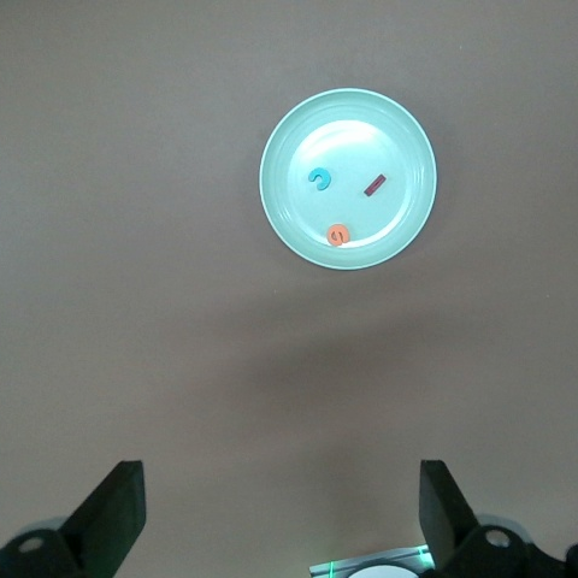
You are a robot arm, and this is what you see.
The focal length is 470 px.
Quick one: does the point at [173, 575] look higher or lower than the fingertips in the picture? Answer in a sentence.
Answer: The point at [173, 575] is lower in the picture.
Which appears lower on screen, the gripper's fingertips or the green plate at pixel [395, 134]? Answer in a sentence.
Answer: The gripper's fingertips are lower in the picture.
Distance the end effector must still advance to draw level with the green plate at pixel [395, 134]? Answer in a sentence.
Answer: The approach depth from the fingertips to the green plate at pixel [395, 134] is about 37.8 cm.
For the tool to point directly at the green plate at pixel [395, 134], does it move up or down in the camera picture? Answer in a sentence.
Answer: Pointing the TCP at the green plate at pixel [395, 134] means moving it in the image up.
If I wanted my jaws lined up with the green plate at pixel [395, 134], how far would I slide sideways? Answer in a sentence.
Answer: The left/right gap between the gripper fingers and the green plate at pixel [395, 134] measures 10.2 cm right.
